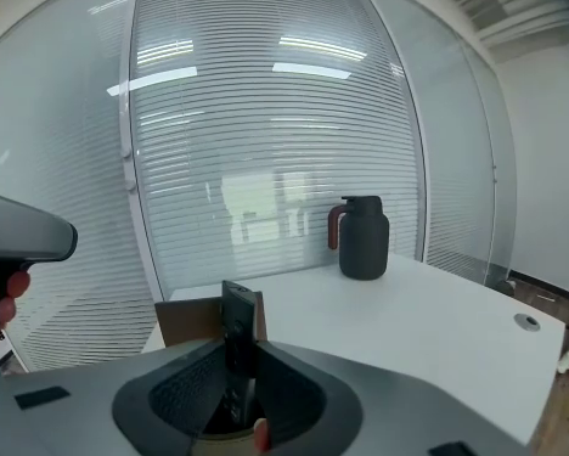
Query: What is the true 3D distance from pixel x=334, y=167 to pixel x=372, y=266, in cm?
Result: 33 cm
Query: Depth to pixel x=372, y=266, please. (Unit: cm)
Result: 46 cm
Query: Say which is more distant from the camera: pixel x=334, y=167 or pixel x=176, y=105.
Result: pixel x=334, y=167
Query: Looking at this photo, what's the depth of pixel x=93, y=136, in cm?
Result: 35 cm
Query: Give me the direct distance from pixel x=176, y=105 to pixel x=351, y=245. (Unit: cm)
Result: 62 cm
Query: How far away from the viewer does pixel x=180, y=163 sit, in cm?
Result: 45 cm
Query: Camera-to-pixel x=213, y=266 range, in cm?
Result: 51 cm
